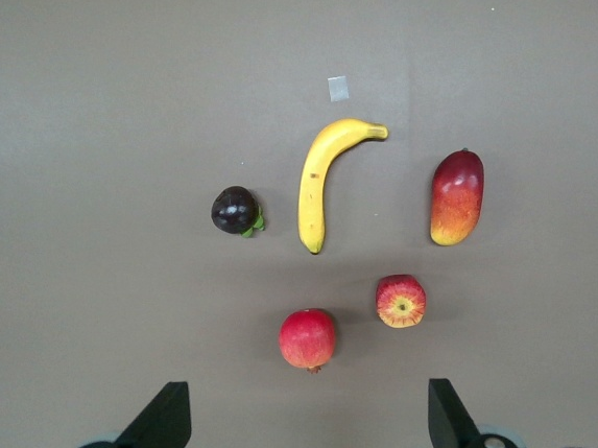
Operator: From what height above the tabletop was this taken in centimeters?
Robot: 55.2cm
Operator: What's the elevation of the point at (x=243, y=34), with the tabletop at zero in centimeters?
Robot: 0.0cm
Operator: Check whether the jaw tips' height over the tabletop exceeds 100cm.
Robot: No
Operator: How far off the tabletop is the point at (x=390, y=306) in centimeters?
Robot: 6.0cm
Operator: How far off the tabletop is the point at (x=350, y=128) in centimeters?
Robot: 3.1cm
